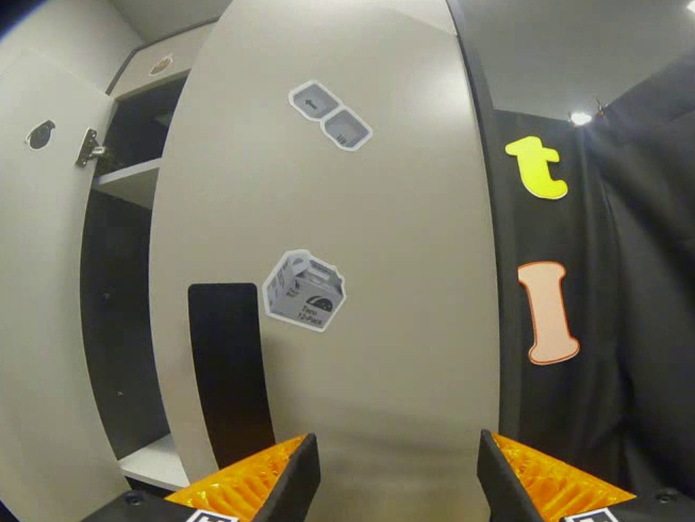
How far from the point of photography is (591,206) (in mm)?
914

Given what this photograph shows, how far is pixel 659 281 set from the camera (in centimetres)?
64.1

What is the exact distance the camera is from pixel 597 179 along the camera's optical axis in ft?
3.024

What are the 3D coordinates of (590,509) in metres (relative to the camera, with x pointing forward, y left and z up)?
(0.054, -0.069, -0.083)

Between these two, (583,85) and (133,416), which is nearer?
(133,416)

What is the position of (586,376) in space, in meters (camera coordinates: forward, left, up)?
(0.776, -0.707, -0.380)

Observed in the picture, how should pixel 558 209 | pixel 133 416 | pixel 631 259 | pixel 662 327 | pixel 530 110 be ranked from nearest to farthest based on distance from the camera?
pixel 133 416 → pixel 662 327 → pixel 631 259 → pixel 558 209 → pixel 530 110

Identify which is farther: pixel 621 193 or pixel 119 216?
pixel 621 193

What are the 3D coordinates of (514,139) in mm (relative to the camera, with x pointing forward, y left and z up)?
(1001, -549, 493)

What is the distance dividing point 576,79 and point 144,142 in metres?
1.544

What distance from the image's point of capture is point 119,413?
42.0 centimetres

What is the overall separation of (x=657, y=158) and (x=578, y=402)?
2.860 feet

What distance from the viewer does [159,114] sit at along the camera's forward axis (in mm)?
465

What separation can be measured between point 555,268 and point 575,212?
26.7cm

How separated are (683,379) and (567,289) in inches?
18.59

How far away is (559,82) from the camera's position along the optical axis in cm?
110.4

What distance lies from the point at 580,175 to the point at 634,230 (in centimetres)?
32.0

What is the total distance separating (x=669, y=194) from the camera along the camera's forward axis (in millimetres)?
598

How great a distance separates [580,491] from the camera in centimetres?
6.6

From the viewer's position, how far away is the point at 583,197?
93.6cm

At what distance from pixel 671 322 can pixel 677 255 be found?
20.8 centimetres

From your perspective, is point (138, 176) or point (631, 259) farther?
point (631, 259)

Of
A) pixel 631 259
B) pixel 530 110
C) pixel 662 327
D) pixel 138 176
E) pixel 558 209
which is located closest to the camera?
pixel 138 176
